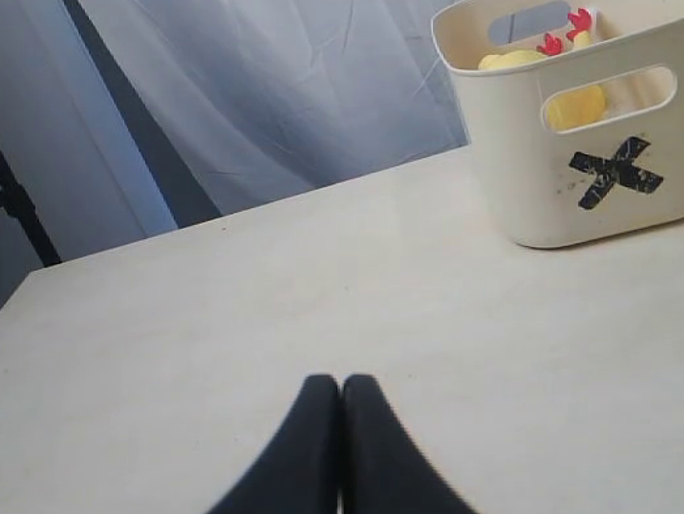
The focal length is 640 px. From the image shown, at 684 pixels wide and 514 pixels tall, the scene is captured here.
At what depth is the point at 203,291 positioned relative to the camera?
0.580m

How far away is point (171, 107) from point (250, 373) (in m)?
0.570

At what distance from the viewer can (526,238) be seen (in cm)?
47.2

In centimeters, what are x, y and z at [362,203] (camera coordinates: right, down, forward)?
(2.1, -5.3, 63.7)

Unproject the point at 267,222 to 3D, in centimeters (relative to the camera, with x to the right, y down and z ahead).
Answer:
(-7.7, -3.5, 66.3)

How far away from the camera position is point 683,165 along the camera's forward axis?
1.398 ft

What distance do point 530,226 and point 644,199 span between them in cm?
7.5

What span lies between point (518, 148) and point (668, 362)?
160 mm

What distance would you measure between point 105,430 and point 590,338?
0.327 m

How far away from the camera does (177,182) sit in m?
1.042

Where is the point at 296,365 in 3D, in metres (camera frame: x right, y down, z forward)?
(-0.032, 0.075, 0.448)

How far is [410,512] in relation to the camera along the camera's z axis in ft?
0.243

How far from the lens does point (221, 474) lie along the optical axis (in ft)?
1.258

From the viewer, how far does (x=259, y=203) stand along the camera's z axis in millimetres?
1003

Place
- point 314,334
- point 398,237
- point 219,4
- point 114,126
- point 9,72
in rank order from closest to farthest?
point 314,334
point 398,237
point 219,4
point 9,72
point 114,126

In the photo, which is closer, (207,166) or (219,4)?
(219,4)

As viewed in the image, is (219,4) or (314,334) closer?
(314,334)

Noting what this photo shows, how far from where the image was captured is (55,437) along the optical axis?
0.462 m

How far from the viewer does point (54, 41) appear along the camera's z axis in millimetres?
907

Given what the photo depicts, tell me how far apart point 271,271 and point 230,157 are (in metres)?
0.425

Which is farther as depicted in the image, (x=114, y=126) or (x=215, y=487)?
(x=114, y=126)

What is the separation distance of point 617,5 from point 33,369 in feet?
1.950

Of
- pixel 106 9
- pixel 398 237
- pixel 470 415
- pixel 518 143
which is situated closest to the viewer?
pixel 470 415
